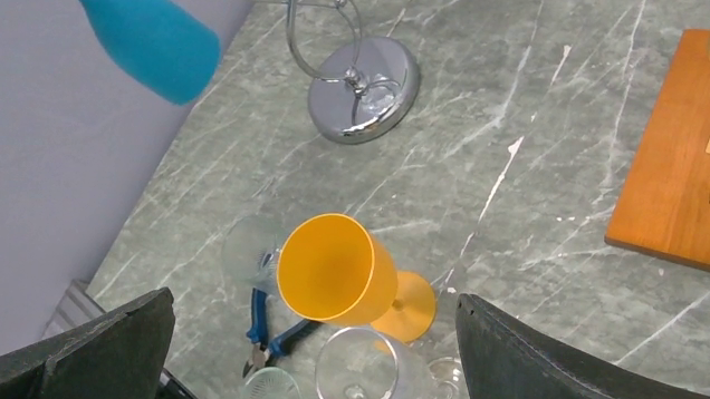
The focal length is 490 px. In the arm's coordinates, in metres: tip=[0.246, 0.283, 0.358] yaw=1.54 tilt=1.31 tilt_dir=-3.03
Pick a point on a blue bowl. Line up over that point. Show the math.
Blue bowl: pixel (150, 42)
Where the gripper would land: (514, 395)
Gap right in the image ≈ -0.208 m
Gap up in the image ≈ 0.273 m
Image right, in the arm's axes = (cos(yaw), sin(yaw)) = (cos(1.54), sin(1.54)) = (0.031, 1.000)
Image up, in the arm's axes = (-sin(yaw), cos(yaw)) = (-1.000, 0.031)
Move = gap right × image right + gap up × image up = -0.208 × (0.031, 1.000) + 0.273 × (-1.000, 0.031) = (-0.279, -0.200) m
Target = tip + move = (0.246, 0.283) + (-0.279, -0.200) = (-0.033, 0.083) m
Length of the move = √((-0.279)² + (-0.200)²) = 0.343 m
Lined up before moving (within 0.02 m)? 0.343 ≥ 0.02, so no
